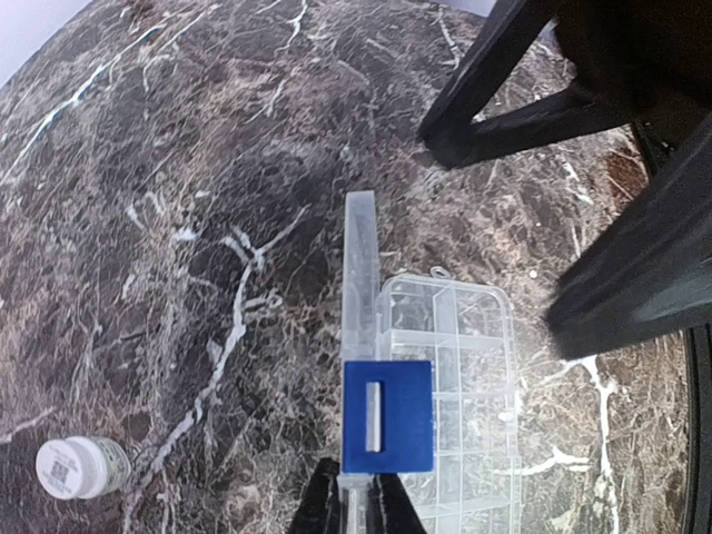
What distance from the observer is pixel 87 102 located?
0.861 feet

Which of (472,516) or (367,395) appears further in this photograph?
(472,516)

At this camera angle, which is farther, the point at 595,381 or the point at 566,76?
the point at 566,76

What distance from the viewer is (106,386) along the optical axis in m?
0.173

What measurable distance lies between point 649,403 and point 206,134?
0.371 meters

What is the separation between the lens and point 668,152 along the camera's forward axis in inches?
12.24

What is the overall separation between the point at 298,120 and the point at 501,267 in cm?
17.6

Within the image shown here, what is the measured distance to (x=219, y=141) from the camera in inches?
9.89

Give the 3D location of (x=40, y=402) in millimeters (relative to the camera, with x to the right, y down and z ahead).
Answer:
(-177, 77, 162)

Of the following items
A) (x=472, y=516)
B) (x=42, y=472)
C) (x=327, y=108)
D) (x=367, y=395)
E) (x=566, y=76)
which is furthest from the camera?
(x=566, y=76)

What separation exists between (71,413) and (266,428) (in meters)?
0.113

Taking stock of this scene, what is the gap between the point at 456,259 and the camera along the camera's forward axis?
0.228m

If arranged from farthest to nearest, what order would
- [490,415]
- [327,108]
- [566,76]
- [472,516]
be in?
[566,76]
[327,108]
[490,415]
[472,516]

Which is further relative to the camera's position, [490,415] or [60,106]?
[60,106]

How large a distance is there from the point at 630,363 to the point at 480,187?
16.6 cm

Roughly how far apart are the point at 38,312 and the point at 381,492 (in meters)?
0.231

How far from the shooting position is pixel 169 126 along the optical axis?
25.5 centimetres

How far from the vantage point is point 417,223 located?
0.237 meters

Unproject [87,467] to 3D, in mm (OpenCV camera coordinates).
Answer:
(-107, 82, 117)

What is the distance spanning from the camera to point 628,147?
12.18 inches

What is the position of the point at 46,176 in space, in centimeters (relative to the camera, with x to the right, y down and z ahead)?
(-23.3, -7.1, 22.6)

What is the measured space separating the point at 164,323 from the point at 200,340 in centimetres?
2.4

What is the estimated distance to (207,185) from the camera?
0.234 meters
